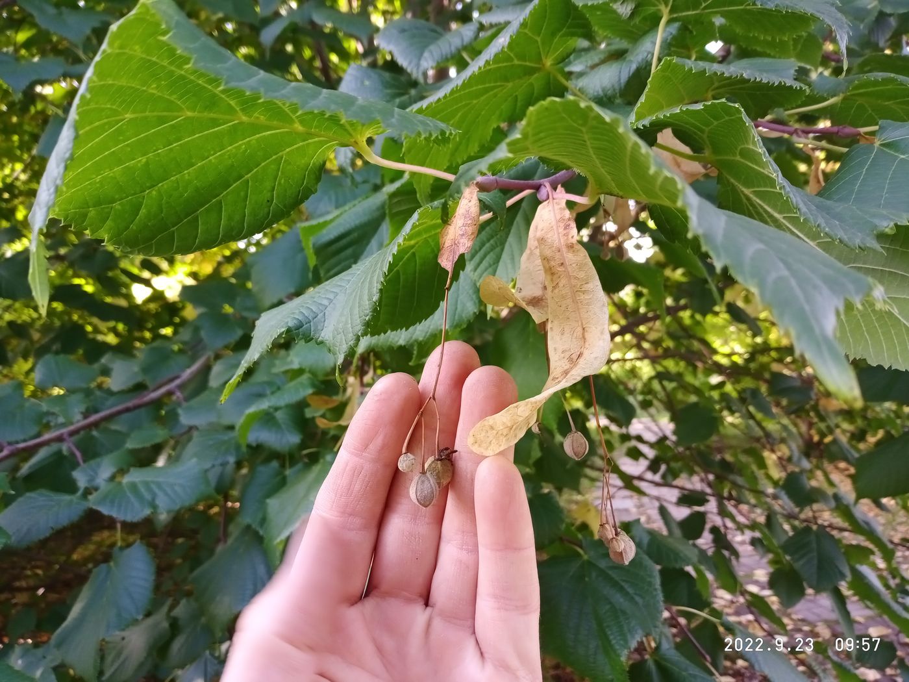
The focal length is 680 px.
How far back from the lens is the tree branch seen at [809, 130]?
10.7 inches
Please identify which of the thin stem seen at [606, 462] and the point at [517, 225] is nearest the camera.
The thin stem seen at [606, 462]
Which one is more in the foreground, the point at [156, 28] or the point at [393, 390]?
The point at [156, 28]
